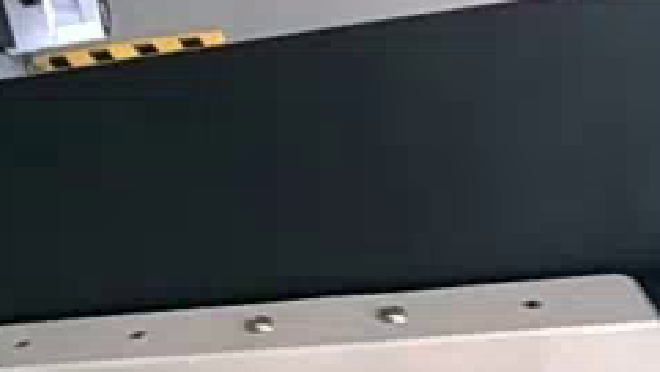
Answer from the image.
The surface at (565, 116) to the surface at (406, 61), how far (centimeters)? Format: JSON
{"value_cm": 5.7}
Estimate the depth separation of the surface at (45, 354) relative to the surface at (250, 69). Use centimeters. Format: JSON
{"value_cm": 3.0}
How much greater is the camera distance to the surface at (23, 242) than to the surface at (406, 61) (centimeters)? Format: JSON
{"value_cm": 3.3}
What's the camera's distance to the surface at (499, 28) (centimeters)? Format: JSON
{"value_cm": 19.0}
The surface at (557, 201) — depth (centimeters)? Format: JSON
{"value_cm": 21.7}
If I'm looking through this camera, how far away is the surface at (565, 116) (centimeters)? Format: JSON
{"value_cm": 20.3}
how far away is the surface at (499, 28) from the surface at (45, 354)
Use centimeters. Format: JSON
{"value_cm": 20.5}
